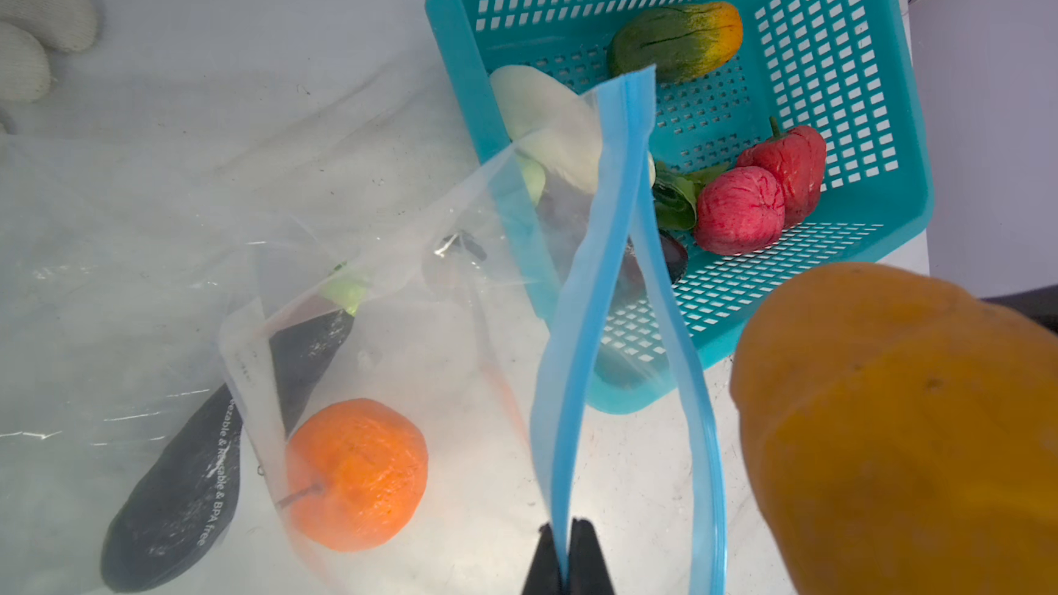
**If the camera were centred on the red-pink fruit seen at (741, 200) and should pan to centre the dark eggplant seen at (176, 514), which pan direction would be an error, left or right?**
right

**Suppose a robot labels objects in order along a horizontal pass, and the red-pink fruit seen at (741, 200) gets an earlier label than the dark eggplant. Did it start at the left or right?**
right

**If the arm drove the camera straight at either of the red-pink fruit seen at (741, 200) or the dark eggplant at the same speed, which would leave less time to stop before impact?**
the dark eggplant

**Would a stick that only spans the distance from the camera to the dark eggplant be long enough to touch the red-pink fruit seen at (741, 200) from the camera?**
no

